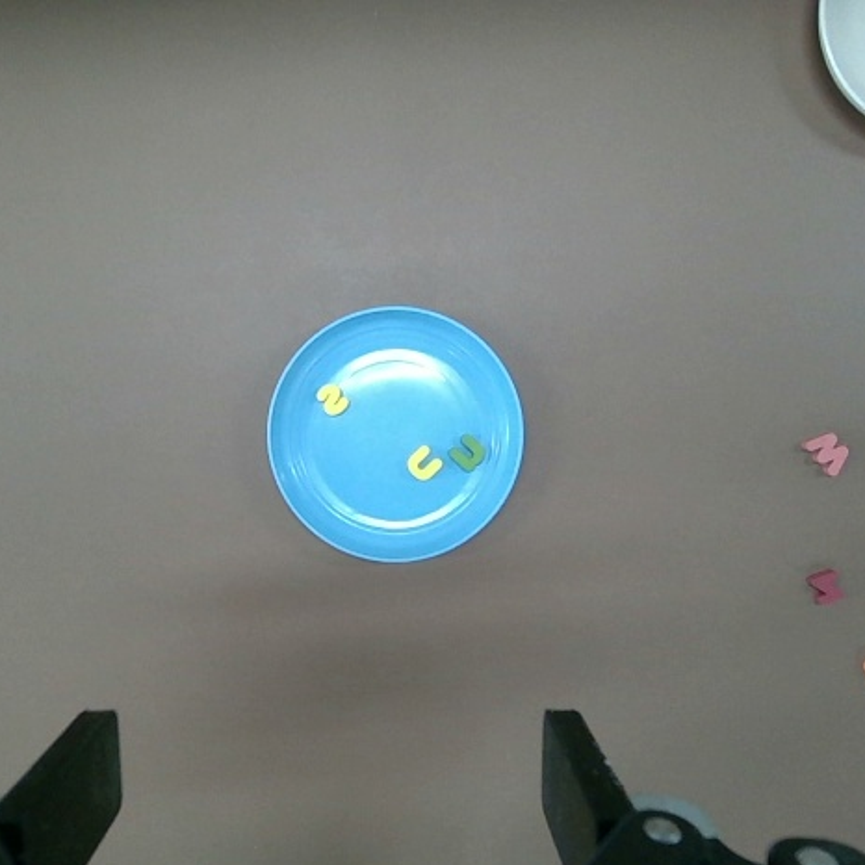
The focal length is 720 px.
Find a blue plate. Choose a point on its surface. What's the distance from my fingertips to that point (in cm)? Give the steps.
Where the fingertips would meet: at (333, 725), depth ~ 16.4 cm
Blue plate: at (396, 426), depth ~ 57.2 cm
Ahead = object depth - fingertip depth = 57.2 - 16.4 = 40.8 cm
Right of the fingertips ~ 2.4 cm
Down from the fingertips ~ -8.4 cm
Distance = sqrt(ahead**2 + right**2 + down**2) = sqrt(40.8**2 + 2.4**2 + (-8.4)**2) = 41.7 cm
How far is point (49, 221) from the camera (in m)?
0.570
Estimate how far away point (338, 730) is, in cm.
59.8
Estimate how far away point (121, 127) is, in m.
0.564
